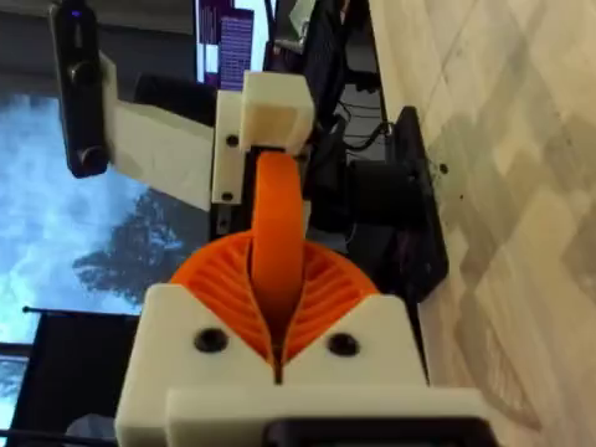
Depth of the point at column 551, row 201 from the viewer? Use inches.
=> Approx. 10.5 inches.
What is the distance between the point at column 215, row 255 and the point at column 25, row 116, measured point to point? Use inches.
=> Approx. 113.7 inches.
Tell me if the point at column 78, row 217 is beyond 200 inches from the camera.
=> Nope.
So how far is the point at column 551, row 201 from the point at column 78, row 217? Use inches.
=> Approx. 95.6 inches.
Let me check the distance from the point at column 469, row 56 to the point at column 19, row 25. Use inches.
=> Approx. 129.6 inches.
